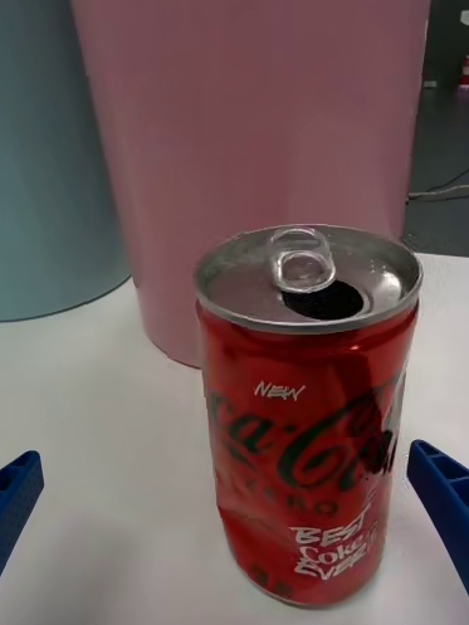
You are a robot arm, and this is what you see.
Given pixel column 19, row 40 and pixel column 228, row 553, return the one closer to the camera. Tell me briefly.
Pixel column 228, row 553, it seems.
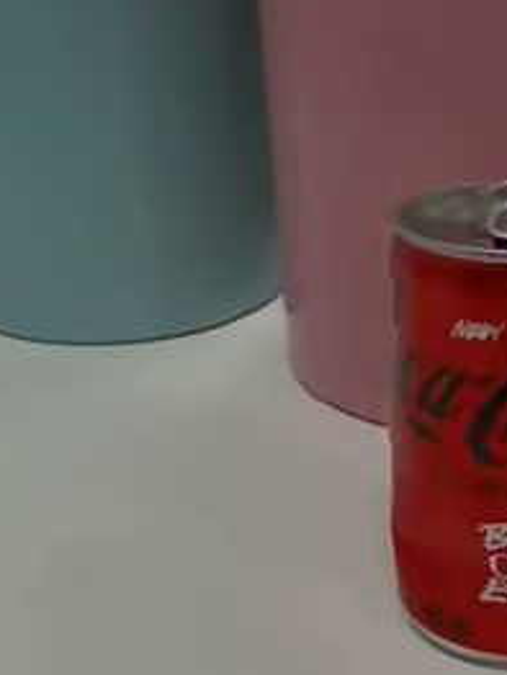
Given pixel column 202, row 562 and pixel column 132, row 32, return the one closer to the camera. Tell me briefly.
Pixel column 202, row 562, it seems.
